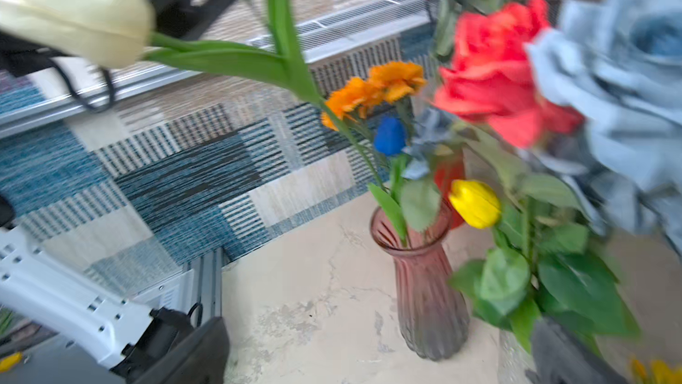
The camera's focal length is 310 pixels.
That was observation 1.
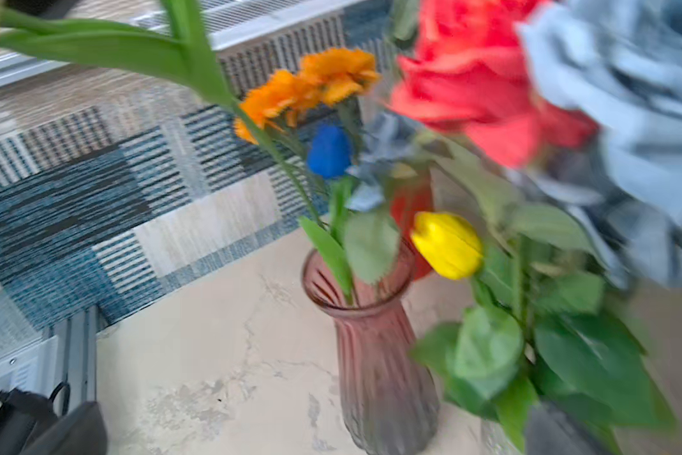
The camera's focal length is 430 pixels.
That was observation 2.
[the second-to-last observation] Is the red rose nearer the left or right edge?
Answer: Right.
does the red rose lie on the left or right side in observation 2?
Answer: Right.
